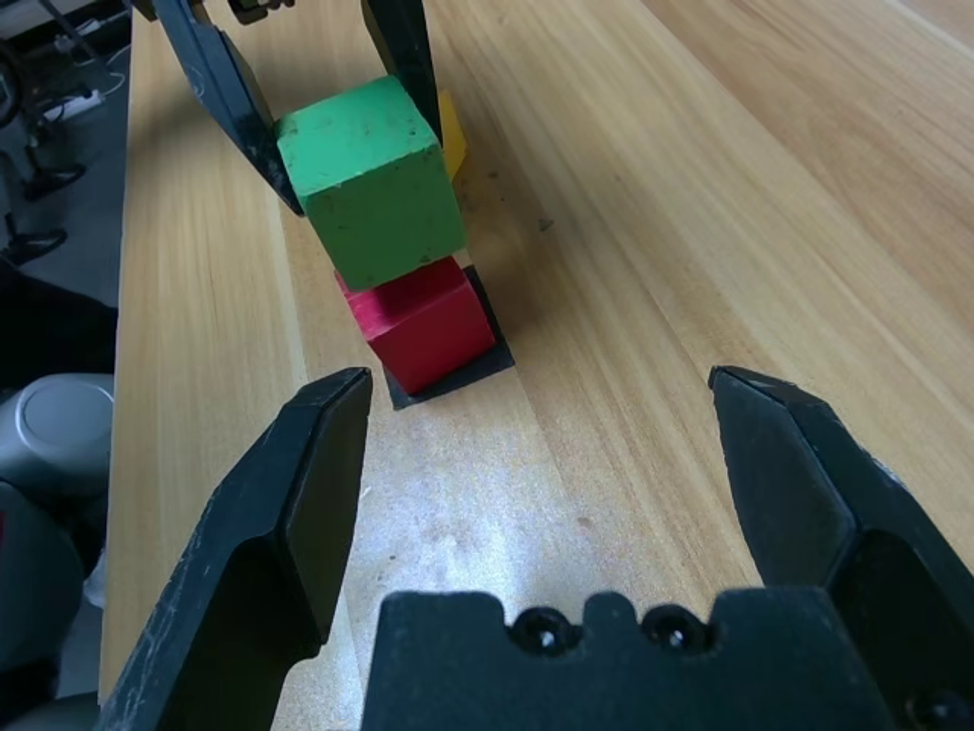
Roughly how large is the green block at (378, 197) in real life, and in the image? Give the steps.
Physical size ~ 5.7 cm
Opposite edges: (338, 96), (408, 271)
Size in pixels = sqrt((408 - 338)**2 + (271 - 96)**2) = 188 px
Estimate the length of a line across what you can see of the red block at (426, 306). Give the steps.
Physical size ~ 4.0 cm
Opposite edges: (366, 337), (471, 285)
Size in pixels = sqrt((471 - 366)**2 + (337 - 285)**2) = 117 px
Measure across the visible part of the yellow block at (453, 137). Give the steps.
Physical size ~ 3.5 cm
Opposite edges: (449, 94), (457, 171)
Size in pixels = sqrt((457 - 449)**2 + (171 - 94)**2) = 77 px
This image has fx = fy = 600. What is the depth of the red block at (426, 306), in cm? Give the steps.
Distance = focal length * physical size / size in pixels = 600 * 4.0 / 117 = 20.5 cm
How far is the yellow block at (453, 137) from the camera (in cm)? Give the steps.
Distance = focal length * physical size / size in pixels = 600 * 3.5 / 77 = 27.3 cm
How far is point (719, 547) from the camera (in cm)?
17.9
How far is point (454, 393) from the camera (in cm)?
23.0
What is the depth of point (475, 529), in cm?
20.0
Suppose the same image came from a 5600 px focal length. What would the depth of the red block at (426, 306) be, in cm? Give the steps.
Distance = focal length * physical size / size in pixels = 5600 * 4.0 / 117 = 191.5 cm
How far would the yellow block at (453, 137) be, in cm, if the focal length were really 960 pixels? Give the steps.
Distance = focal length * physical size / size in pixels = 960 * 3.5 / 77 = 43.6 cm
